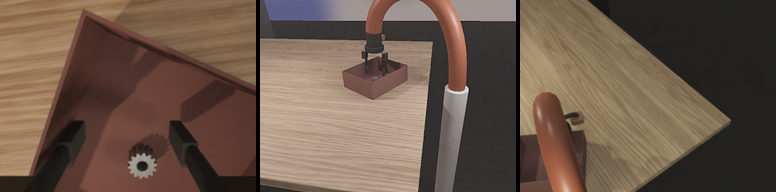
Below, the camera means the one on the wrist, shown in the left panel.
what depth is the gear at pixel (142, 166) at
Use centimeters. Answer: Approximately 16.5 cm
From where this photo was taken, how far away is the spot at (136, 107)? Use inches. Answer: Approximately 6.4 in
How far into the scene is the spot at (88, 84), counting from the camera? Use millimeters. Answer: Approximately 154 mm
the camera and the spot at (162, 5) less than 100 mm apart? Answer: No
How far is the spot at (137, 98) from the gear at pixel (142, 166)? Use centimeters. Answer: Approximately 6.4 cm
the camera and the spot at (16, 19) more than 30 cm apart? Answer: No
